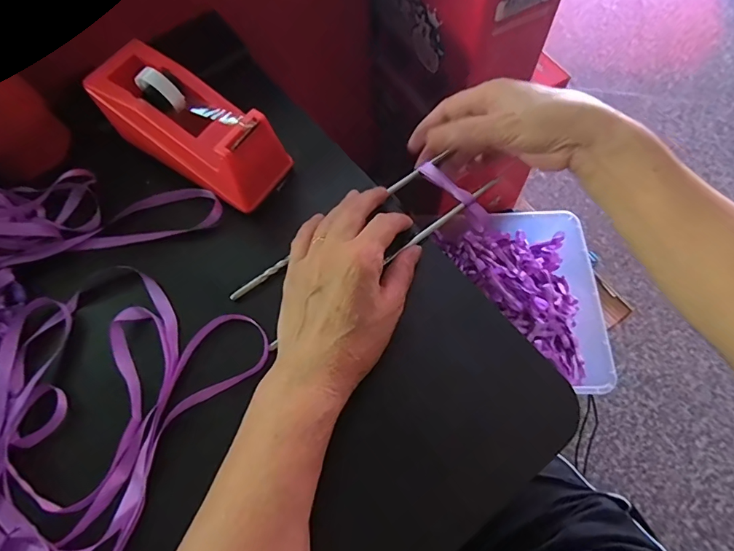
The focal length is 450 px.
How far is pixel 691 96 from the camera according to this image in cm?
145.3

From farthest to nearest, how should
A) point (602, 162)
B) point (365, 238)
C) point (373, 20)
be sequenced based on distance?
point (373, 20), point (602, 162), point (365, 238)

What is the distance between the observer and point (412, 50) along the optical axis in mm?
581

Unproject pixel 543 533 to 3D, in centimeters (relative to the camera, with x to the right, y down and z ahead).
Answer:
(17.7, 25.9, 45.4)

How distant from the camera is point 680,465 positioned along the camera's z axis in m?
0.983

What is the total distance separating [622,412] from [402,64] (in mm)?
903

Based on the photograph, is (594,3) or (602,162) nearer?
(602,162)

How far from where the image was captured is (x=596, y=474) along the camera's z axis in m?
0.967

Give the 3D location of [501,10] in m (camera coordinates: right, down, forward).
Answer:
(0.130, -0.257, 0.439)

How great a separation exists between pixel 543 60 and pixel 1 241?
2.315ft

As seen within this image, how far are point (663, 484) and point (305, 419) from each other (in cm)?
104.4

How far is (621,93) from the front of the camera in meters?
1.452

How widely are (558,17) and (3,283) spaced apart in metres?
1.881

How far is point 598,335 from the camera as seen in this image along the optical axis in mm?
698

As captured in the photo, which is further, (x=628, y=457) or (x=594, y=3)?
(x=594, y=3)

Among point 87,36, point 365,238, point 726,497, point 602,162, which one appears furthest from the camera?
point 726,497

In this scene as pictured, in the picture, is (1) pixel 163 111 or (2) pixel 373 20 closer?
(1) pixel 163 111

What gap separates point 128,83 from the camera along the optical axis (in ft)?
1.155

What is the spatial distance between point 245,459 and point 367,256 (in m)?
0.140

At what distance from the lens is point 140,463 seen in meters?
0.295

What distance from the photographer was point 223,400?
13.29 inches

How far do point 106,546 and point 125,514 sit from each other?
0.75 inches

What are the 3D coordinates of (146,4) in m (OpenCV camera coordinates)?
(-0.244, -0.300, 0.501)
